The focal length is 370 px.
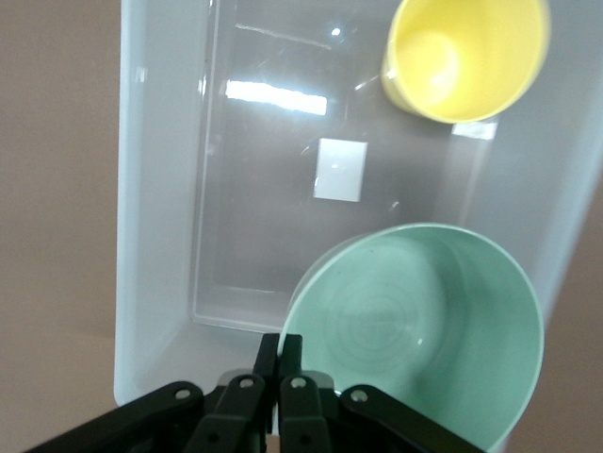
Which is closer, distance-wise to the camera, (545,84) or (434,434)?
(434,434)

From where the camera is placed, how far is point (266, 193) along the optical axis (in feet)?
0.948

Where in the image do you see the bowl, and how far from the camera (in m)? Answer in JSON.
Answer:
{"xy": [425, 326], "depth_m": 0.196}

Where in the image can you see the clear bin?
[151,237]

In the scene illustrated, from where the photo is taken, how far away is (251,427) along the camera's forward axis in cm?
9.5

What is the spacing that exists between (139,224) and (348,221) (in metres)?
0.153

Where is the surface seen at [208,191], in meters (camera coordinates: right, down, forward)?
(-0.076, -0.031, 0.290)

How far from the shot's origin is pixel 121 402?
22.1 cm

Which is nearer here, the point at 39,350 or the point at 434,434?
the point at 434,434

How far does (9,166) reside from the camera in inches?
11.36

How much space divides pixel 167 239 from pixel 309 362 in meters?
0.136

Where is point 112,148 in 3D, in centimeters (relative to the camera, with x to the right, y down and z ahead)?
(-15.0, -6.4, 28.3)

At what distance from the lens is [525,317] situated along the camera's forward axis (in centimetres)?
15.6

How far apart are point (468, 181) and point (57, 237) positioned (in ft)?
1.107

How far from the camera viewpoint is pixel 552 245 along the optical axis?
0.292 metres

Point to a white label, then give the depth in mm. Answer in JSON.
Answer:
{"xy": [341, 170], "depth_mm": 283}

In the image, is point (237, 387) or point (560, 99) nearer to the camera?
point (237, 387)

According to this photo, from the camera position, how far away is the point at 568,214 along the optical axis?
0.935 feet

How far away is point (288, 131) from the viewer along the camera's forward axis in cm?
27.7

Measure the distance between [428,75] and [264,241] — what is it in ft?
0.575
